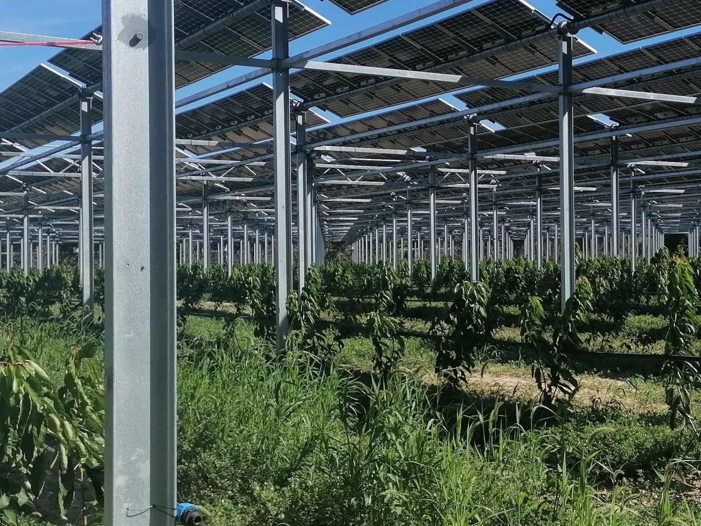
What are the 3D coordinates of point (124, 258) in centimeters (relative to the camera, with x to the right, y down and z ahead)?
(-67, -1, 278)

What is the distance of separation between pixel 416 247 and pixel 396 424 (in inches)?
1843

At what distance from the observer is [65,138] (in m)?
15.3

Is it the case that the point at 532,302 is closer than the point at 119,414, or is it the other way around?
the point at 119,414

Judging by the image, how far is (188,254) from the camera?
40.8 m

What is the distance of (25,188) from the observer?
83.8 feet

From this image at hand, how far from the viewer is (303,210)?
14.0 meters

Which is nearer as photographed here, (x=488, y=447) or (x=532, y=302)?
(x=488, y=447)

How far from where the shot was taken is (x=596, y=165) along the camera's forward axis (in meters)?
21.0

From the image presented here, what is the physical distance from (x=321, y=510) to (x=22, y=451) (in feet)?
5.87

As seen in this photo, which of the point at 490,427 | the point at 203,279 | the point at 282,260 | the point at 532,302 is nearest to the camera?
the point at 490,427

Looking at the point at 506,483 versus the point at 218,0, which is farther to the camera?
the point at 218,0

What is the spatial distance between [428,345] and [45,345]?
5.68 metres

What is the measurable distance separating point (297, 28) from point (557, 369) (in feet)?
16.9

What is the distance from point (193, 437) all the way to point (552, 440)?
2.72 metres

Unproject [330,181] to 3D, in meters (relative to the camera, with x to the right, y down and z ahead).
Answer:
(-0.51, -2.18, 24.08)

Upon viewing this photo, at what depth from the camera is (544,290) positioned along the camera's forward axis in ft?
64.9

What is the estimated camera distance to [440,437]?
22.0ft

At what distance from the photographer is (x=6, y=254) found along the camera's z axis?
47259mm

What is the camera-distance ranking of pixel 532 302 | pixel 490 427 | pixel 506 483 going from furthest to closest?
pixel 532 302
pixel 490 427
pixel 506 483

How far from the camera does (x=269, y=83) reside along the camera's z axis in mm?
13591

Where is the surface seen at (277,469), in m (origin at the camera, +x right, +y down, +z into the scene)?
(-0.48, 1.39, 6.16)

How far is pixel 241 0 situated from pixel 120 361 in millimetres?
8720
